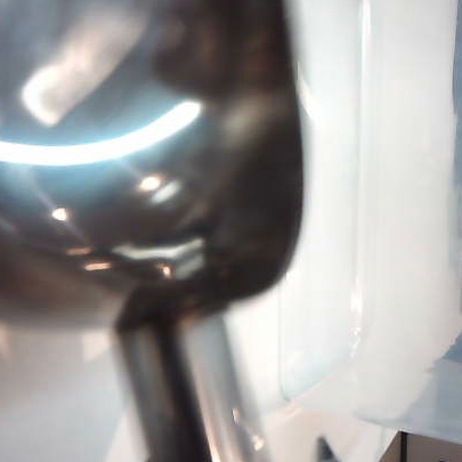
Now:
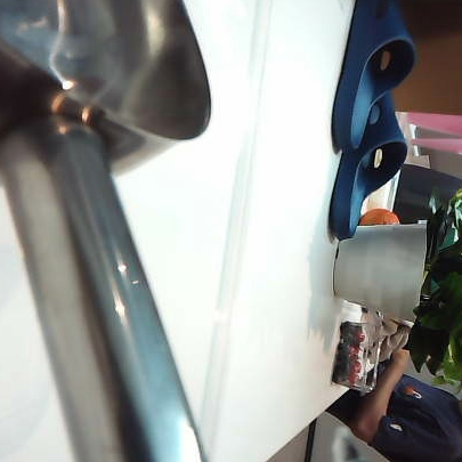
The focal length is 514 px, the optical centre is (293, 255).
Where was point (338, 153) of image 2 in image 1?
[457, 113]
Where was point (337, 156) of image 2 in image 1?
[456, 117]
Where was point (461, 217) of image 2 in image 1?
out of view
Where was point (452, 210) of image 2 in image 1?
out of view
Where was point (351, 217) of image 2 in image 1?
out of view
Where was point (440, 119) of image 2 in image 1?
out of view
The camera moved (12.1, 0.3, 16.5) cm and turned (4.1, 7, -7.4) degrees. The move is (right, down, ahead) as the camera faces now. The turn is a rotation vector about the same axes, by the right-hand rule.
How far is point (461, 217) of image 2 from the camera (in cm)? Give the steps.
In image 1: out of view, so can't triangulate
Estimated depth ≈ 67.9 cm
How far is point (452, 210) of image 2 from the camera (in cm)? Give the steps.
In image 1: out of view, so can't triangulate
Estimated depth ≈ 67.6 cm
